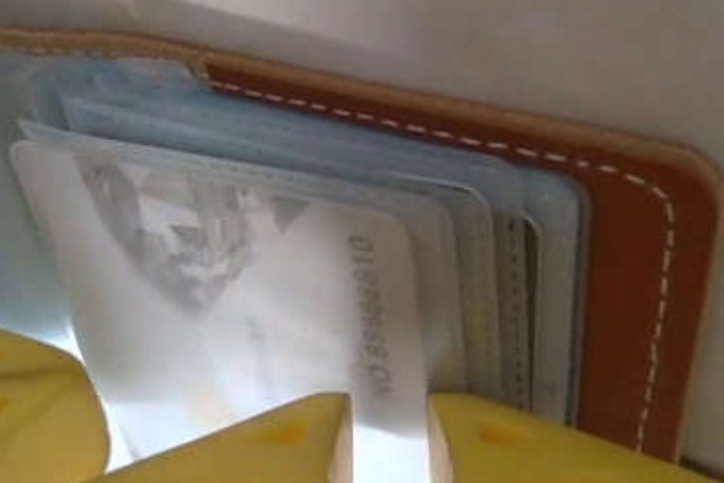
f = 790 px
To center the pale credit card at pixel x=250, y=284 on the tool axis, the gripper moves 0.7 inches left and 0.6 inches up.
